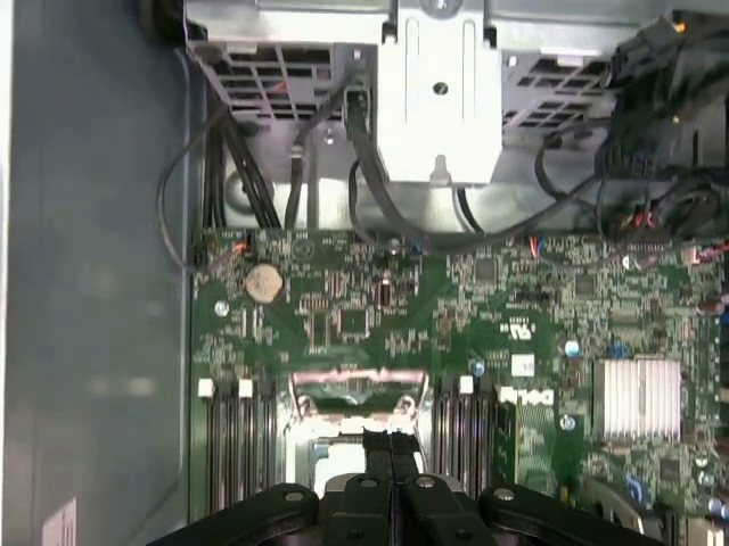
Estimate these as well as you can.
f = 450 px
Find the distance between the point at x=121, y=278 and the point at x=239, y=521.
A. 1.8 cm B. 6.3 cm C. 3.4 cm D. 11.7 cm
D
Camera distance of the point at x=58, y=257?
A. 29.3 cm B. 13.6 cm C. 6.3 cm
B
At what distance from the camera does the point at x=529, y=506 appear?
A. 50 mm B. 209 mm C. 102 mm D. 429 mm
C
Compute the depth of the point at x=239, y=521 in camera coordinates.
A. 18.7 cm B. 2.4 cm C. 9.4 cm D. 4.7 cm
C
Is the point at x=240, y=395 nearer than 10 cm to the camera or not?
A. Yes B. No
B
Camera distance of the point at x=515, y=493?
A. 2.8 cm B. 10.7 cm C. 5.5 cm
B
